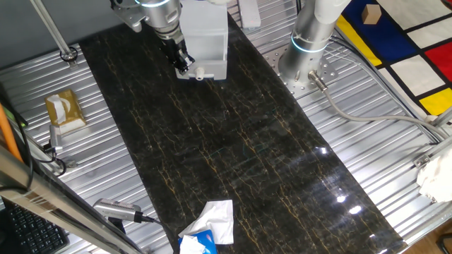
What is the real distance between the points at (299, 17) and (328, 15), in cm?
11.0
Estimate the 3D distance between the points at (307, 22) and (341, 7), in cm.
10.5
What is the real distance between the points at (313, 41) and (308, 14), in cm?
9.8
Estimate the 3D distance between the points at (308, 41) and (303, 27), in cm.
5.2
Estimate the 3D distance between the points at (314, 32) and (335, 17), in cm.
7.3
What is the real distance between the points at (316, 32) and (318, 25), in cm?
2.9
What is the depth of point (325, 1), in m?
0.880
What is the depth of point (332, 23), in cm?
98.3
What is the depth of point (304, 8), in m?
0.981
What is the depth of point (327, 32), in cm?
101.1
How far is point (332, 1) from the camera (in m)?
0.885
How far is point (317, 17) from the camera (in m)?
0.953
